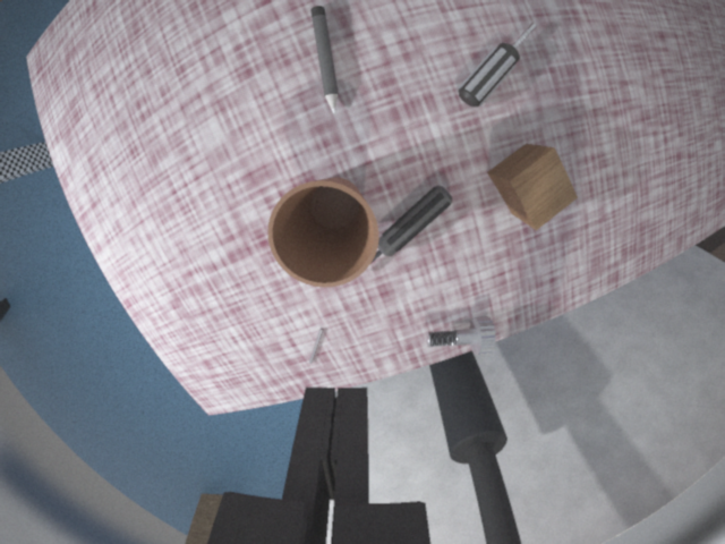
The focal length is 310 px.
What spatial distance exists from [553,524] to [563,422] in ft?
0.714

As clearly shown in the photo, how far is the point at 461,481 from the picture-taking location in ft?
1.586

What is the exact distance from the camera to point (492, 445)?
1.226ft

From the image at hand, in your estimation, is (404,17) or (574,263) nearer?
(404,17)

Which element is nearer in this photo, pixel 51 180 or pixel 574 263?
pixel 574 263

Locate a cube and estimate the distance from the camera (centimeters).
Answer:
(534, 184), 20.1 centimeters

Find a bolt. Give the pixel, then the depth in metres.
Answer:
[474,336], 0.286 metres

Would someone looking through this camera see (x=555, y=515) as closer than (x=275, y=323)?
No

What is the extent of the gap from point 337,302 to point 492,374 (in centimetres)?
56.3

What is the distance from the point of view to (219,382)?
1.158 ft

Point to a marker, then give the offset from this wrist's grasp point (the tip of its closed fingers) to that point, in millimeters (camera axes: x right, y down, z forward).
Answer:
(324, 56), offset (-21, -208, 105)

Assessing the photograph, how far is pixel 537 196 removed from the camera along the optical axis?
20.5cm

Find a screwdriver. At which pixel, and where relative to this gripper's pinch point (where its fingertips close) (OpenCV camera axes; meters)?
(414,221), offset (0.048, -0.084, 0.152)

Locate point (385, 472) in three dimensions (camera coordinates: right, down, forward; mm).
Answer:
(49, 423, 566)

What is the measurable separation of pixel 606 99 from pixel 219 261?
0.415 meters

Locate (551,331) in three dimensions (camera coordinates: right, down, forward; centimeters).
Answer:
(50.1, 15.8, 71.3)

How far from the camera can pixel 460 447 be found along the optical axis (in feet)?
1.240

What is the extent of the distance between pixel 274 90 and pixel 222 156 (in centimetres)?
7.3

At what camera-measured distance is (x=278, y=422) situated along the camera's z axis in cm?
152.0

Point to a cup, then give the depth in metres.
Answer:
[323, 232], 0.251 metres

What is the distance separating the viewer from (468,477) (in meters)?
0.484

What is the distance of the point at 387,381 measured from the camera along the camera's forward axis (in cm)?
81.4
